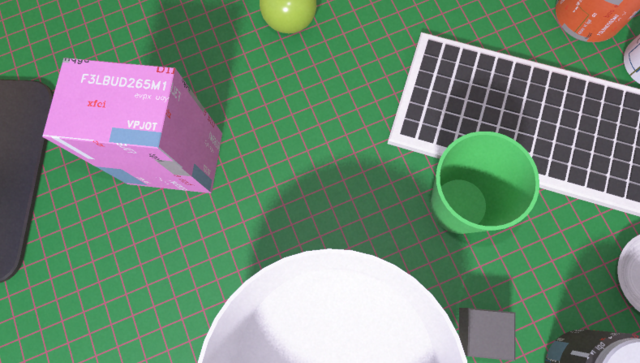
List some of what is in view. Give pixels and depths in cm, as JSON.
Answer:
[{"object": "box", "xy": [135, 124], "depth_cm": 37.6}, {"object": "cup", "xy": [483, 183], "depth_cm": 48.5}, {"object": "cube", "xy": [487, 333], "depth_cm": 43.0}]

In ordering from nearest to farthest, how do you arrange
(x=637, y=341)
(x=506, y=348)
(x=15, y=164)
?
(x=637, y=341)
(x=506, y=348)
(x=15, y=164)

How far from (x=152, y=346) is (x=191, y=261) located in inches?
3.45

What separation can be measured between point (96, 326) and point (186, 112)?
0.237 m

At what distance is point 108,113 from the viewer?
380mm

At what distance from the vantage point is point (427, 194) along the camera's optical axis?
50.4 cm

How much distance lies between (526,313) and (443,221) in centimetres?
12.3

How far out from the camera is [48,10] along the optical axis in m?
0.582

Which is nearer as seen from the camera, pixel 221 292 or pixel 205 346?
pixel 205 346

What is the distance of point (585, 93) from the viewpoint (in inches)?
19.96

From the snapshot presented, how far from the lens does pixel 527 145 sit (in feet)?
1.620

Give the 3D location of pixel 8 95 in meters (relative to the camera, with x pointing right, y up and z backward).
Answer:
(-0.341, 0.094, -0.546)

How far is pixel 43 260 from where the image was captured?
50.9 cm

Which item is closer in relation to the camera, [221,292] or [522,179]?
[522,179]

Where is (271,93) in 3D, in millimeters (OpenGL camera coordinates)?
(-53, 96, -541)

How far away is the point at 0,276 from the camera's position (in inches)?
19.58

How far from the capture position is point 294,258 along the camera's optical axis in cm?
38.1

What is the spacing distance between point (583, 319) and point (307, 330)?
26.3 cm
